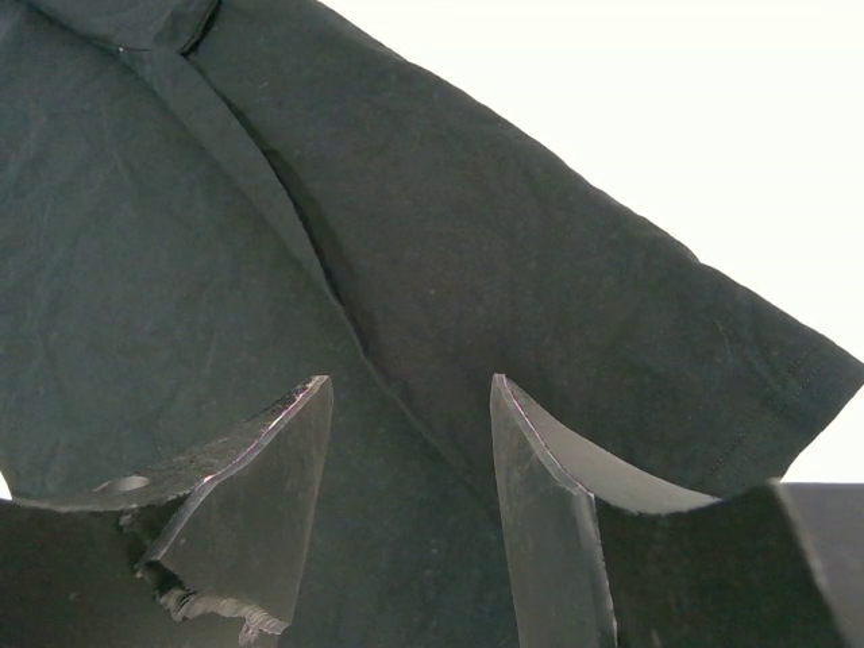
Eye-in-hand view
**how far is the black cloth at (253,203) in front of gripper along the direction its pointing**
About 16.6 centimetres

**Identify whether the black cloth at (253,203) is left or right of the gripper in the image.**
Left

